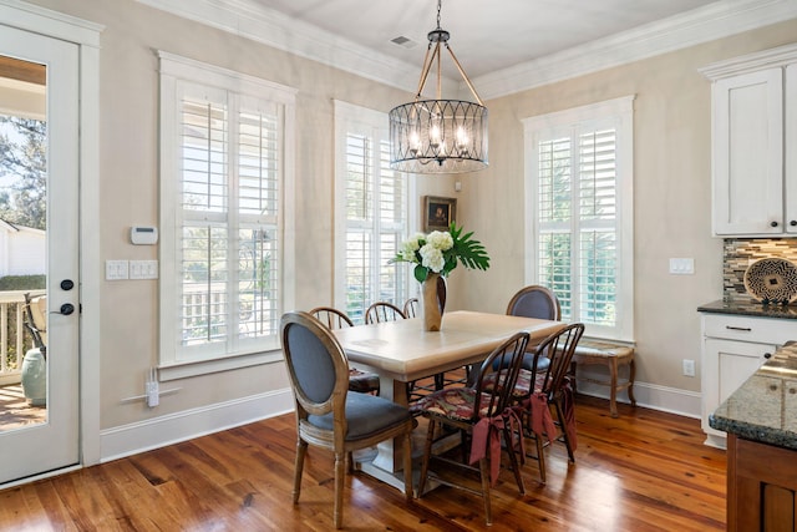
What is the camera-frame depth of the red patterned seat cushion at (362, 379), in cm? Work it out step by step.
Edge pixels: (349, 381), (379, 381)
Physical size across the line of sight ≈ 20.0 cm
Size in pixels = 379 − 349 = 30 px
Focal length ≈ 490 px
Distance = focal length × physical size ÷ size in pixels = 490 × 20.0 ÷ 30 = 326.7 cm
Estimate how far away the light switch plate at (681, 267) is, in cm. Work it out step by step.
Edge pixels: (668, 266), (694, 266)
Physical size across the line of sight ≈ 20.2 cm
Size in pixels = 694 − 668 = 26 px
Distance = focal length × physical size ÷ size in pixels = 490 × 20.2 ÷ 26 = 380.7 cm
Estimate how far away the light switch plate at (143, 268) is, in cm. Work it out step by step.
Edge pixels: (128, 269), (158, 269)
Physical size across the line of sight ≈ 19.0 cm
Size in pixels = 158 − 128 = 30 px
Distance = focal length × physical size ÷ size in pixels = 490 × 19.0 ÷ 30 = 310.3 cm
